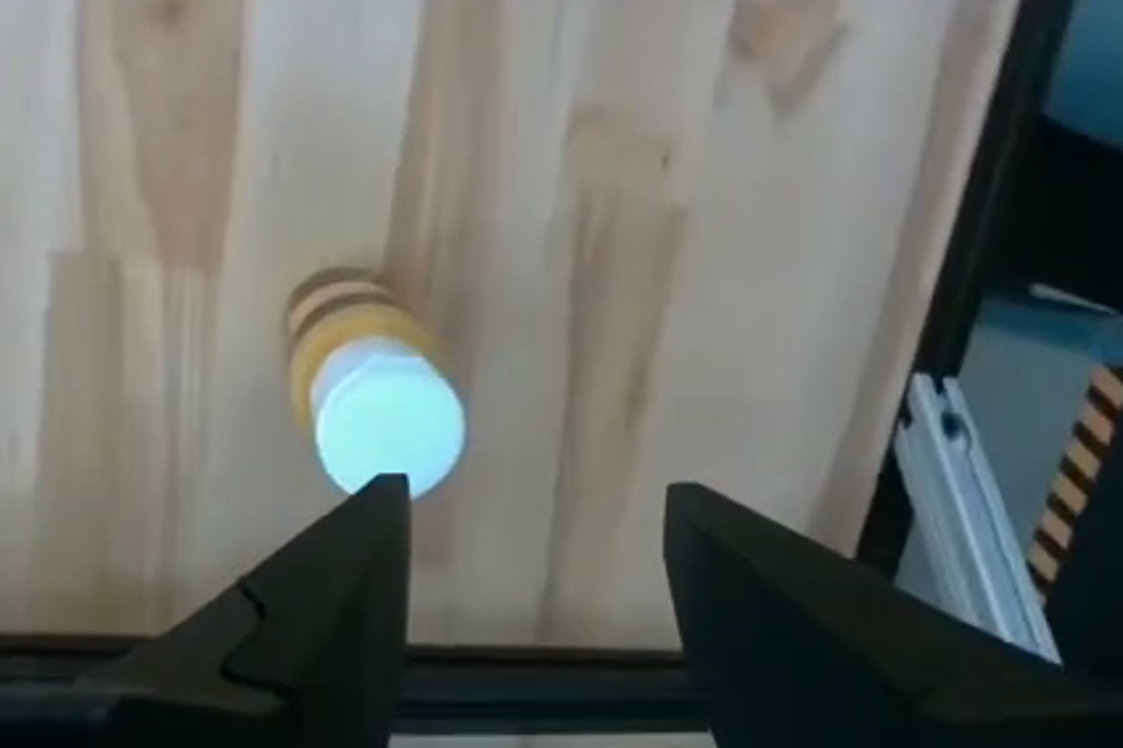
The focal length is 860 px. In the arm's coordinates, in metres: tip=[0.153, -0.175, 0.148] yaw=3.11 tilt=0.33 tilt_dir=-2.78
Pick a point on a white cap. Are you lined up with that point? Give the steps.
White cap: at (387, 405)
Where the gripper would land: (441, 417)
Gap right in the image ≈ -0.009 m
Gap up in the image ≈ 0.003 m
Image right, in the arm's axes = (cos(yaw), sin(yaw)) = (cos(3.11), sin(3.11)) = (-1.000, 0.032)
Image up, in the arm's axes = (-sin(yaw), cos(yaw)) = (-0.032, -1.000)
Move = gap right · image right + gap up · image up = -0.009 · (-1.000, 0.032) + 0.003 · (-0.032, -1.000) = (0.009, -0.003) m
Target = tip + move = (0.153, -0.175) + (0.009, -0.003) = (0.162, -0.178) m
Length of the move = √(0.009² + (-0.003)²) = 0.009 m
Lined up (within 0.02 m)? 0.009 < 0.02, so yes
